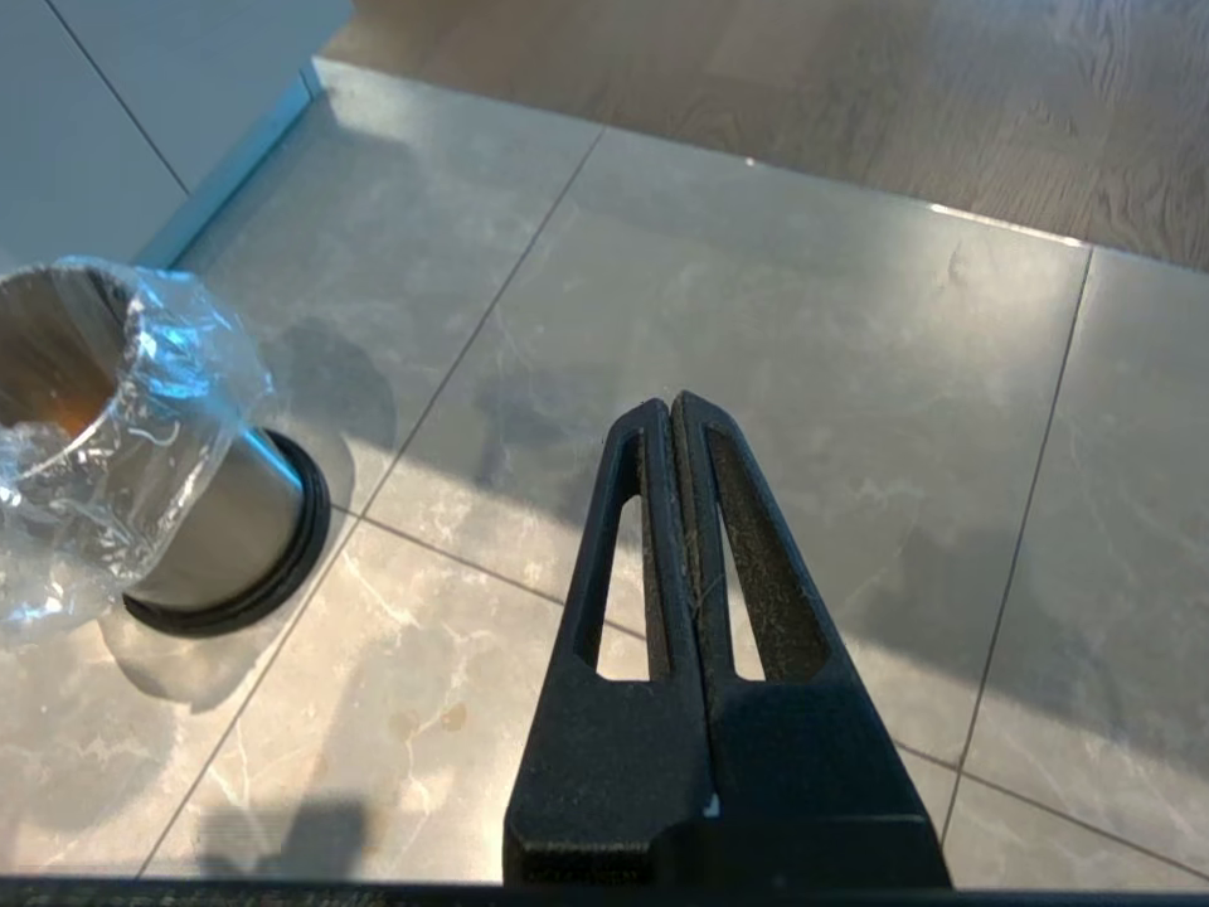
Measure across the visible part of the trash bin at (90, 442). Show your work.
Physical size ≈ 32.8 cm
Edge pixels: (6, 276), (187, 634)
Size in pixels = √((187 − 6)² + (634 − 276)²) = 401 px
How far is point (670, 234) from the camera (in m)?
0.89
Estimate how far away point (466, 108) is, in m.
1.00
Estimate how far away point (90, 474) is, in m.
0.52
